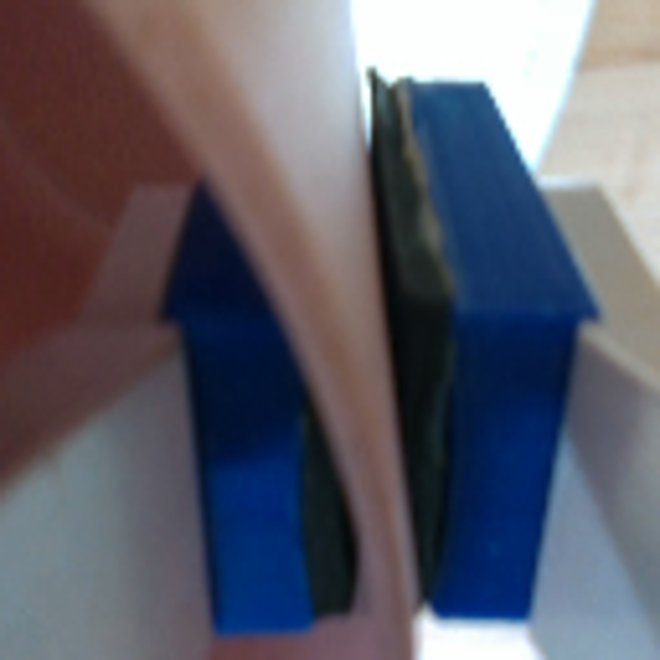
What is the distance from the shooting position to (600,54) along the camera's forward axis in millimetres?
339

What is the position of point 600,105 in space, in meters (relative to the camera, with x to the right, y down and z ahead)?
(0.147, -0.091, 0.351)

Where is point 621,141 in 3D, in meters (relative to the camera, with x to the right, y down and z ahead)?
(0.162, -0.078, 0.359)

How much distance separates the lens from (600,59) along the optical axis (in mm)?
341

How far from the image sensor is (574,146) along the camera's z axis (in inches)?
14.19

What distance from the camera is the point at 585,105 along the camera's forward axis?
1.152ft

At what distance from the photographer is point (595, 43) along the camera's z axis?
336mm

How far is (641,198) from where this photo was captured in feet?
1.233

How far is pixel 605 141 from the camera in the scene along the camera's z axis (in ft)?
1.181

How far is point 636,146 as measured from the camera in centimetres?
36.2

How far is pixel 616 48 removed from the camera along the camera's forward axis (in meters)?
0.338
